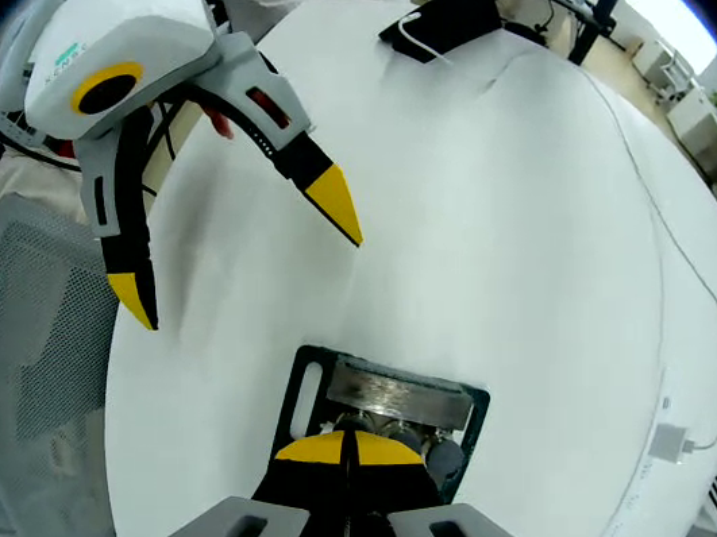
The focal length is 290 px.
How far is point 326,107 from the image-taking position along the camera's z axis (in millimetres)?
237

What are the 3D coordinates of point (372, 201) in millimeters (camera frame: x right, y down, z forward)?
(10, -50, 210)

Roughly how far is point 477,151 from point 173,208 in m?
0.273

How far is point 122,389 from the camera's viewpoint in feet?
0.577

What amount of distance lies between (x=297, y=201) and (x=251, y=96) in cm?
10.7

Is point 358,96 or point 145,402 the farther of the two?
point 358,96

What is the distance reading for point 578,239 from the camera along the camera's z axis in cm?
20.1

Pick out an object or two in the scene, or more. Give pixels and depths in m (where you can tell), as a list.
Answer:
- dark vise (390, 389): 0.137 m
- round white table (505, 224): 0.204 m
- grey mesh chair (34, 333)

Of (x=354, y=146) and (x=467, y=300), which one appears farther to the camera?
(x=354, y=146)

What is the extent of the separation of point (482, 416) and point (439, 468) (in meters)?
0.074

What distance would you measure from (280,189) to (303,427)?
17.7 cm

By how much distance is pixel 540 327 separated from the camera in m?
0.184

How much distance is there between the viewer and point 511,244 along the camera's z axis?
0.200 m

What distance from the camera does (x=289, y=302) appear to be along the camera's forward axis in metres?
0.192

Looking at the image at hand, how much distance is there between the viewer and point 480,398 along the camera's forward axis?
16.7 cm

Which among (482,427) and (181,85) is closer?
(181,85)

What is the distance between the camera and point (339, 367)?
14.0cm

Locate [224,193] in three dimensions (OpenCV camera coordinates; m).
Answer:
(-0.111, -0.065, 0.216)
